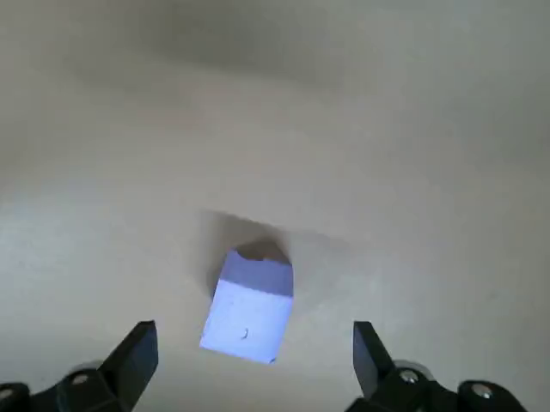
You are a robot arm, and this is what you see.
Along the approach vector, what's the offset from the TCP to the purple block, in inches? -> 2.9in
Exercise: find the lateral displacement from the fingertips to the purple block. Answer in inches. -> 0.4in to the left
